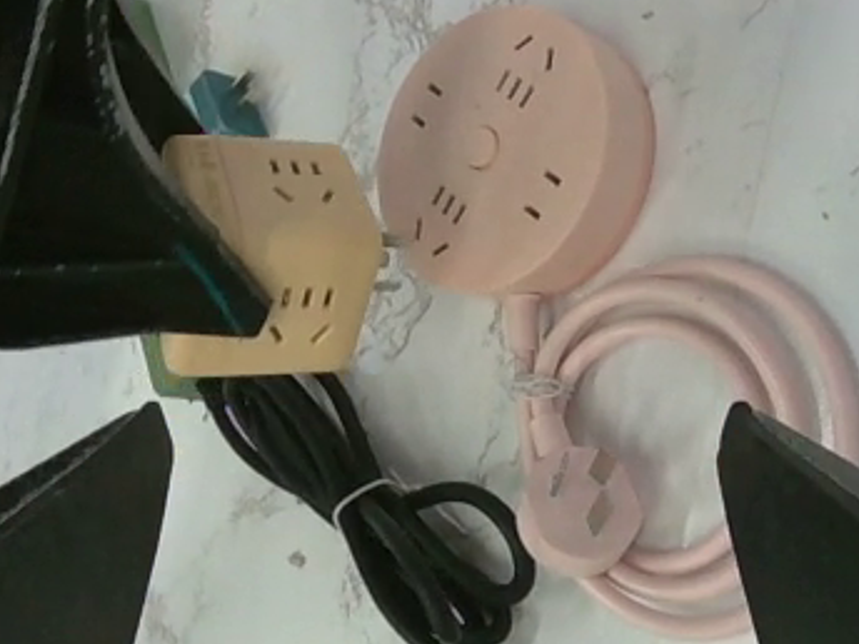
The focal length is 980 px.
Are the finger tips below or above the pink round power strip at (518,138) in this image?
In the image, the finger tips are below the pink round power strip at (518,138).

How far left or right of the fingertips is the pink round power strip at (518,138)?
Around 0.024 m to the right.

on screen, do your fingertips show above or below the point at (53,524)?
In the image, the fingertips are above the point at (53,524).

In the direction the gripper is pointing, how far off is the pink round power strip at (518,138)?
About 0.168 m along the axis.

